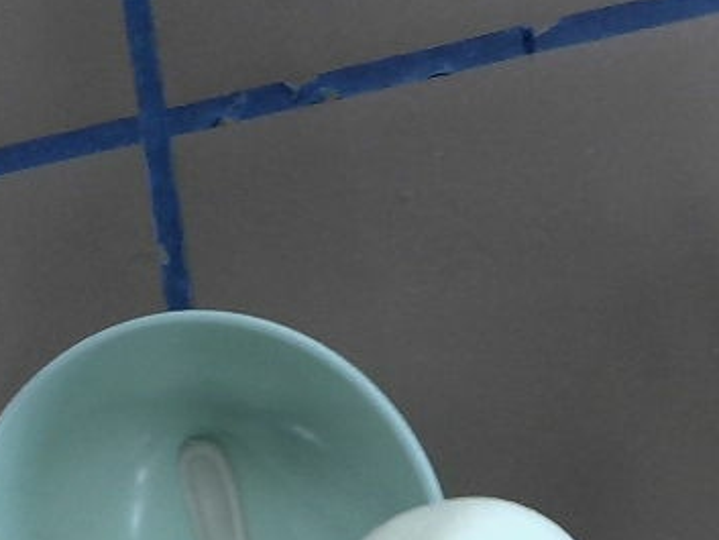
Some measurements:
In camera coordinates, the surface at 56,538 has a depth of 28.1 cm.
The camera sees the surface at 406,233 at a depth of 29.7 cm.
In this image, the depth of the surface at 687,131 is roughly 28.1 cm.
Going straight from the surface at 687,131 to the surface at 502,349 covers 8.7 cm.
